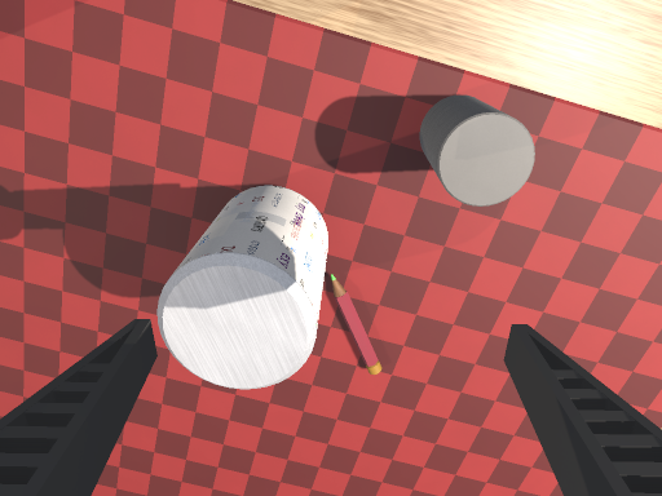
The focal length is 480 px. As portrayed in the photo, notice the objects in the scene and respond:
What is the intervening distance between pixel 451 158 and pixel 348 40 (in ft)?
0.33

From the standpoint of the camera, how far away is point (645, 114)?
97.9 centimetres

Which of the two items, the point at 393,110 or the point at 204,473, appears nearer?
the point at 393,110

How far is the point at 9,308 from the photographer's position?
35.0cm

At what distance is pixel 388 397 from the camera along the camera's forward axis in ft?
1.20

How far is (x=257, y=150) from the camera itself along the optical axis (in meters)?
0.29

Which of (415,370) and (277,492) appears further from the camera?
(277,492)

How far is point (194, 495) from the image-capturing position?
42.2 cm

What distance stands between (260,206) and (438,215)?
116mm

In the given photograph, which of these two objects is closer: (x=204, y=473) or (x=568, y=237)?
(x=568, y=237)

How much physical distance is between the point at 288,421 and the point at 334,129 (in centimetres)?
23.4

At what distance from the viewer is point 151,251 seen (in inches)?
12.82

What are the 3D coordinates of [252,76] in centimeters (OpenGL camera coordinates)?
(-4.5, 9.9, -27.6)

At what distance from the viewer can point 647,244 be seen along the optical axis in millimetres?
306

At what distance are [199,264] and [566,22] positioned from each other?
0.98 meters

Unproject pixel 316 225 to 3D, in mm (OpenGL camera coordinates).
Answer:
(-9, 13, -282)

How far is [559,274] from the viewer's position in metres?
0.32

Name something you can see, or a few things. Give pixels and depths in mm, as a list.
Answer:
- can [248, 291]: 208 mm
- cylinder [476, 150]: 217 mm
- pencil [356, 327]: 331 mm
